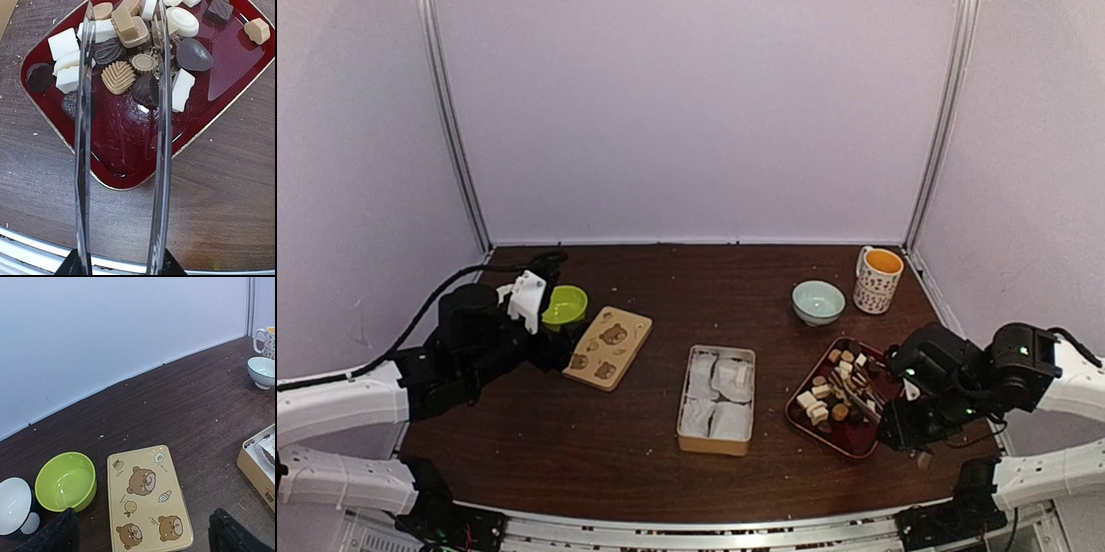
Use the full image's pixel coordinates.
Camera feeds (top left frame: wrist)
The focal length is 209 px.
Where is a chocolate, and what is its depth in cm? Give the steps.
Location: (119, 77)
Edges: (109, 64), (128, 89)
Size in pixels = sqrt((128 - 109)**2 + (89 - 64)**2) = 31 px
Physical size ~ 2.8 cm
Depth = focal length * physical size / size in pixels = 209 * 2.8 / 31 = 18.9 cm
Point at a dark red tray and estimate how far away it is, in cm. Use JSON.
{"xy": [125, 154], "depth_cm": 19.5}
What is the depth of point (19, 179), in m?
0.21
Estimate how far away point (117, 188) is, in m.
0.18
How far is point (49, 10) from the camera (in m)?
0.20
